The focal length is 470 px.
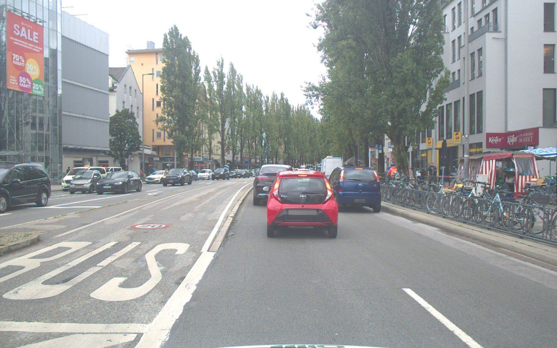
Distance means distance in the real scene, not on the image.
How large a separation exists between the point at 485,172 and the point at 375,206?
10061 mm

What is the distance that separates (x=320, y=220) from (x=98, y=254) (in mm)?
4531

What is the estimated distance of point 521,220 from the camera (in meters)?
10.6

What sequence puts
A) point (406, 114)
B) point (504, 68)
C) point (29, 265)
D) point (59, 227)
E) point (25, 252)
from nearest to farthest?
1. point (29, 265)
2. point (25, 252)
3. point (59, 227)
4. point (406, 114)
5. point (504, 68)

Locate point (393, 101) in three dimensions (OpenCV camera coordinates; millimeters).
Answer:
(8071, -4837, 34286)

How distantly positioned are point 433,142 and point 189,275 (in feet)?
163

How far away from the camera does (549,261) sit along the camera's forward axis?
26.1ft

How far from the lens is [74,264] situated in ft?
24.0

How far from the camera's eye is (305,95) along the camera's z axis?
39.4m

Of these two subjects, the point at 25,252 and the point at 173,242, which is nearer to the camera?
the point at 25,252

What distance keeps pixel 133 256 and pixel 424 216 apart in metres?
9.40

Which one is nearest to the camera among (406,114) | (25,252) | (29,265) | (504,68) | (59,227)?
(29,265)

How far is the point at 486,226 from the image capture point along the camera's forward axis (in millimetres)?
11853

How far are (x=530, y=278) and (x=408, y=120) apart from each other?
2844cm

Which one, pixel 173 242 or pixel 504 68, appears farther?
pixel 504 68

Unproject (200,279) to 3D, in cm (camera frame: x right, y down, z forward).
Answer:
(-117, 146, 664)

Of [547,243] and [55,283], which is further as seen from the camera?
[547,243]

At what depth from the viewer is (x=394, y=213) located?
17.4 meters

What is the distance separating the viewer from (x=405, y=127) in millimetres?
34962

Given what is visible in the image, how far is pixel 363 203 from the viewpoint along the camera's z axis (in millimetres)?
16200

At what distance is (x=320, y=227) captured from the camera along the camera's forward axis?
1049cm

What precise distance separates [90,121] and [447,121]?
46417 millimetres

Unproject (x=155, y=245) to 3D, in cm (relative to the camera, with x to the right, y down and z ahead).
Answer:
(-248, 139, 914)
